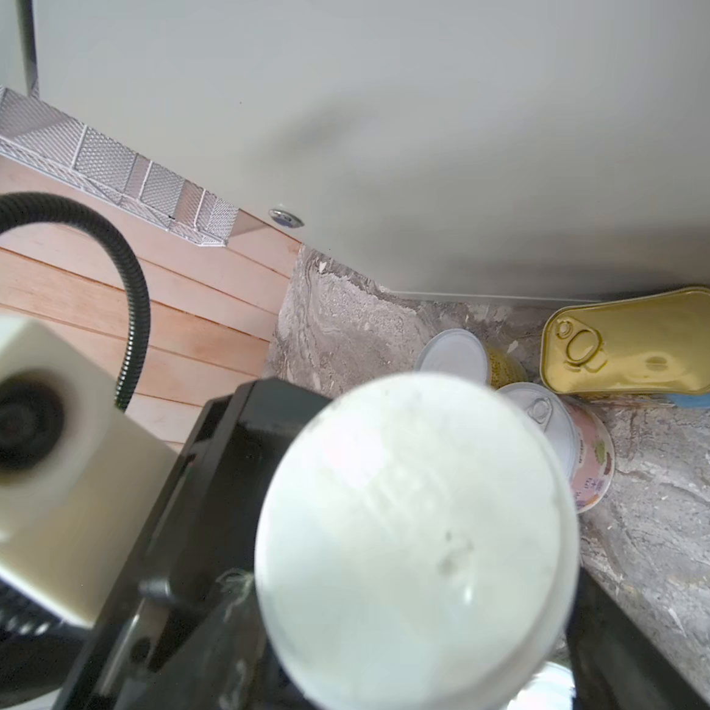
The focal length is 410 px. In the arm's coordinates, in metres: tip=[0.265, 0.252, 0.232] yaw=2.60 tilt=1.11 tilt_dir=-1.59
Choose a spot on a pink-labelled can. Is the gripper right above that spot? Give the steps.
Pink-labelled can: pixel (582, 456)
Where the gripper would land: (674, 567)
Offset right in the image ≈ -0.020 m
Offset up in the image ≈ 0.056 m
Image right, in the arm's axes = (cos(yaw), sin(yaw)) = (cos(2.60), sin(2.60)) = (-0.857, 0.516)
Image up, in the arm's axes = (-sin(yaw), cos(yaw)) = (-0.516, -0.857)
Move = offset right × image right + offset up × image up = -0.020 × (-0.857, 0.516) + 0.056 × (-0.516, -0.857) = (-0.012, -0.058) m
New position = tip + move = (0.265, 0.252) + (-0.012, -0.058) = (0.253, 0.194) m
Length of the move = √((-0.012)² + (-0.058)²) = 0.059 m
Lined up (within 0.02 m)? 0.059 ≥ 0.02, so no
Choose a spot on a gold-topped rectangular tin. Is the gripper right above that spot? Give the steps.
Gold-topped rectangular tin: pixel (639, 342)
Where the gripper would land: (674, 567)
Offset right in the image ≈ 0.022 m, after correcting for the viewing angle (in raw pixels, the point is left of the landing spot)
Offset up in the image ≈ 0.110 m
Image right, in the arm's axes = (cos(yaw), sin(yaw)) = (cos(2.60), sin(2.60)) = (-0.857, 0.516)
Image up, in the arm's axes = (-sin(yaw), cos(yaw)) = (-0.516, -0.857)
Move = offset right × image right + offset up × image up = 0.022 × (-0.857, 0.516) + 0.110 × (-0.516, -0.857) = (-0.076, -0.083) m
New position = tip + move = (0.265, 0.252) + (-0.076, -0.083) = (0.189, 0.169) m
Length of the move = √((-0.076)² + (-0.083)²) = 0.113 m
Lined up (within 0.02 m)? 0.113 ≥ 0.02, so no
